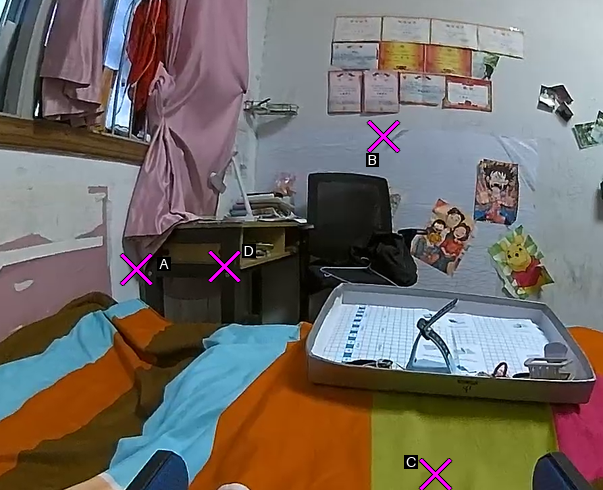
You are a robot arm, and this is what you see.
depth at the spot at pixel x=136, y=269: 4.5 ft
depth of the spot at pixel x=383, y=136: 7.6 ft
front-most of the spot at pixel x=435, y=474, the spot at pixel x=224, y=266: The spot at pixel x=435, y=474
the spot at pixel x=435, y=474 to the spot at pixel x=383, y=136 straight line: 7.1 ft
